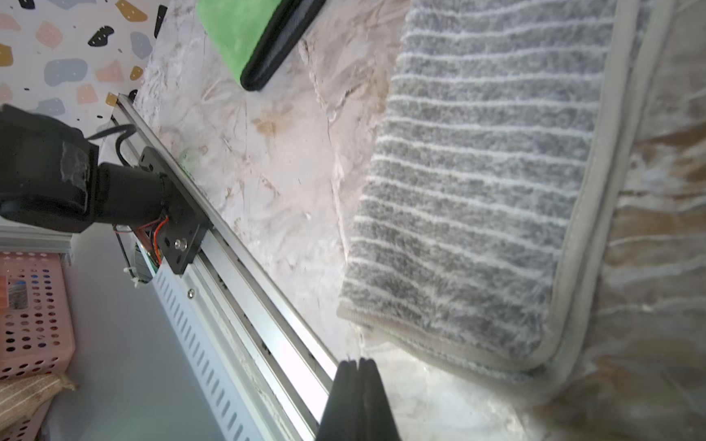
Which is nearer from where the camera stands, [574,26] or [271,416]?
[574,26]

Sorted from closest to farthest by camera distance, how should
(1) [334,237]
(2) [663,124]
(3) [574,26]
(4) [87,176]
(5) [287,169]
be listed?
1. (2) [663,124]
2. (3) [574,26]
3. (1) [334,237]
4. (5) [287,169]
5. (4) [87,176]

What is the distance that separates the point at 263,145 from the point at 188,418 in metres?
0.257

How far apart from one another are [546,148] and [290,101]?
0.206 meters

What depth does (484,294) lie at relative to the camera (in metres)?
0.144

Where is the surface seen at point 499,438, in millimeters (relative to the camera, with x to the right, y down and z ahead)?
(72, 100, 134)

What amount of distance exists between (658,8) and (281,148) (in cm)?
24.3

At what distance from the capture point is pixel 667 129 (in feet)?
0.377

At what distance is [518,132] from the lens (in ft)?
0.466

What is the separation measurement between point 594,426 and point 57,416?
28.08 inches

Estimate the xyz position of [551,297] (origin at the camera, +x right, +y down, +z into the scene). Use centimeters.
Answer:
(9.5, 3.4, 12.9)

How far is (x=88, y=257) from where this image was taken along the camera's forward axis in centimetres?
48.1

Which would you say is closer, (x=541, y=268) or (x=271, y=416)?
(x=541, y=268)

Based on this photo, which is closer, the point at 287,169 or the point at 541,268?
the point at 541,268

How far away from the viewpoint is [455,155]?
0.510 ft

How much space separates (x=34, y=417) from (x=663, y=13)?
84.5 cm

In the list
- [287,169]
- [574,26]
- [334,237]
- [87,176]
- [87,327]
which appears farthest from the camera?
[87,327]

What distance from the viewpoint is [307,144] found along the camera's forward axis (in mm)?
232

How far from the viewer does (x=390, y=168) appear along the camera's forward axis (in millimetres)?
177

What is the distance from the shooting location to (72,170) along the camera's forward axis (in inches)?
10.11

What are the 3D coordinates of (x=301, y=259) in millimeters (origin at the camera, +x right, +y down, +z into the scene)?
(-41, 29, 219)

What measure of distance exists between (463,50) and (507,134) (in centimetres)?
5.6

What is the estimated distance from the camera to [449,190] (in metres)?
0.155
